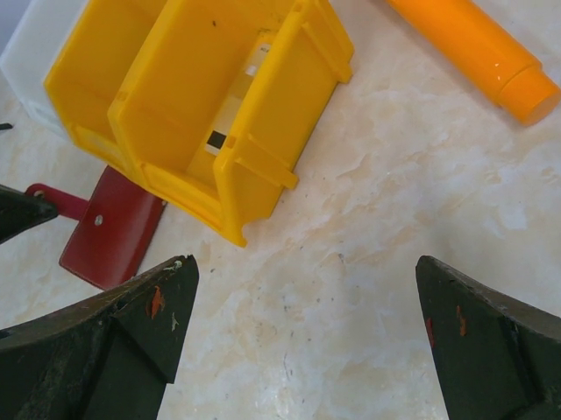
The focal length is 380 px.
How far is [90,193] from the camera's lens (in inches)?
16.25

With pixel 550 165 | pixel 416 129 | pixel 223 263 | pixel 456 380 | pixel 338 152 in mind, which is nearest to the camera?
pixel 456 380

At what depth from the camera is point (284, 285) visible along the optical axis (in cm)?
26.4

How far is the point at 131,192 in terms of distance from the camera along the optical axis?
0.344m

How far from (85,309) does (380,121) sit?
21.9 centimetres

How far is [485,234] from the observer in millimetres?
205

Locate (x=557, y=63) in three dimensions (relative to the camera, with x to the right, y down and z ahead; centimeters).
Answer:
(16.3, -8.7, 20.8)

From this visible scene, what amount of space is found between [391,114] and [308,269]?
12.1 centimetres

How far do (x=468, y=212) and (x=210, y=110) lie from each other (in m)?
0.221

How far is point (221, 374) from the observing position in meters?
0.271

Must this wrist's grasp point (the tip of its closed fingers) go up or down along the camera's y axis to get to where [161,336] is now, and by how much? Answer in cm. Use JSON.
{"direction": "down", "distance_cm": 1.8}

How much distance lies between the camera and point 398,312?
0.718ft

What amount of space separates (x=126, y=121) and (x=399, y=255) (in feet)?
0.698

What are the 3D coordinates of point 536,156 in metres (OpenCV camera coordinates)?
(0.145, -0.031, 0.201)

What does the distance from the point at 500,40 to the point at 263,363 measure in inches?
9.63

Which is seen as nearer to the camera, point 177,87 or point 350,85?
point 350,85

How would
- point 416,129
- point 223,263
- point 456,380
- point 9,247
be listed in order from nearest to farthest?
point 456,380 < point 416,129 < point 223,263 < point 9,247

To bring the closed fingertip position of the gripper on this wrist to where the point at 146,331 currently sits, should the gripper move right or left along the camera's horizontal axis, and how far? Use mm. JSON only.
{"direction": "left", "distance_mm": 47}

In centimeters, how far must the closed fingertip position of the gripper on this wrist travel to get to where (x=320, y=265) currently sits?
10.7

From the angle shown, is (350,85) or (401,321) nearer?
(401,321)

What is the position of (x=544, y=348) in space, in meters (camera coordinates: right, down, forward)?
(0.048, 0.025, 0.064)

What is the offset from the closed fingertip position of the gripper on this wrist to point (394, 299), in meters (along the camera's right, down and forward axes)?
(0.059, 0.032, 0.073)

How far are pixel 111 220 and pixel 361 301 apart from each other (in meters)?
0.237

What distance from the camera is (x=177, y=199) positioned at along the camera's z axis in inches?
11.52

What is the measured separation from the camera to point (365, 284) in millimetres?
234

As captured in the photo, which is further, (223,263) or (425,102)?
(223,263)

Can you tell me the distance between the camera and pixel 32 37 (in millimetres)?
423
